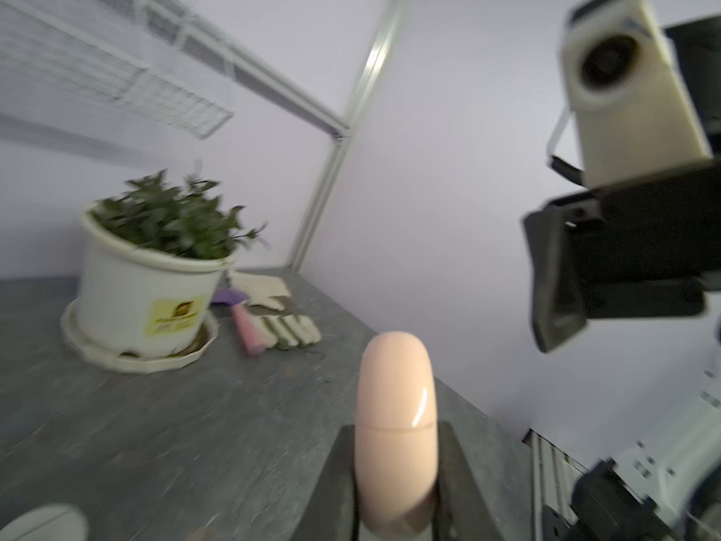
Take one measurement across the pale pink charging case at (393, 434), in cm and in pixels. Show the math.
Actual span ≈ 1.9 cm
Edge pixels: (355, 434), (437, 434)
Span in pixels = 437 − 355 = 82 px
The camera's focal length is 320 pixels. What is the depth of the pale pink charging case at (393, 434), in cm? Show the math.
Distance from the camera = focal length × actual span / span in pixels = 320 × 1.9 / 82 = 7.4 cm
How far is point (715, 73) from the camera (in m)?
0.156
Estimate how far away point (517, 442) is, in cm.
62.0
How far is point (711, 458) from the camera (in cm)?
32.1
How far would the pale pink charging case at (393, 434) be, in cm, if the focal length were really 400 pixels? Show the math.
Distance from the camera = focal length × actual span / span in pixels = 400 × 1.9 / 82 = 9.3 cm
